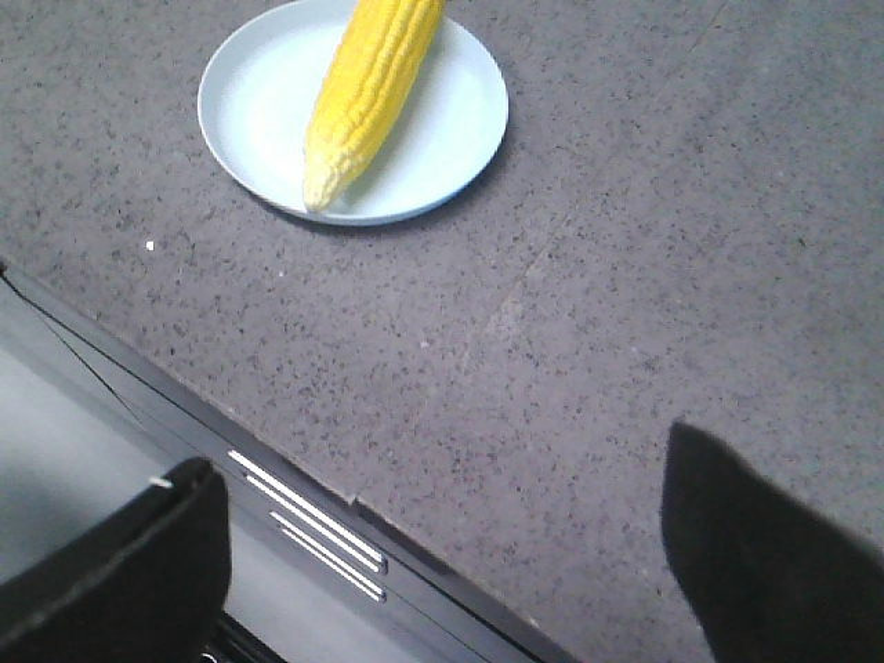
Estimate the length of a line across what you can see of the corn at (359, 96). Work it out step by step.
True size ~ 4.5 cm
Opposite edges: (324, 82), (399, 114)
Apparent size = sqrt((399 - 324)**2 + (114 - 82)**2) = 82 px
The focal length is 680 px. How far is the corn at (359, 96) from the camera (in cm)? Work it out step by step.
Distance from the camera = focal length * true size / apparent size = 680 * 4.5 / 82 = 37.3 cm
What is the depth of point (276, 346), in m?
0.350
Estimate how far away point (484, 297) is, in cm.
37.3
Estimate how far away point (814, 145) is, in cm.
44.7
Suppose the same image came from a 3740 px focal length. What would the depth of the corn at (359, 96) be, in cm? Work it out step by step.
Distance from the camera = focal length * true size / apparent size = 3740 * 4.5 / 82 = 205.2 cm
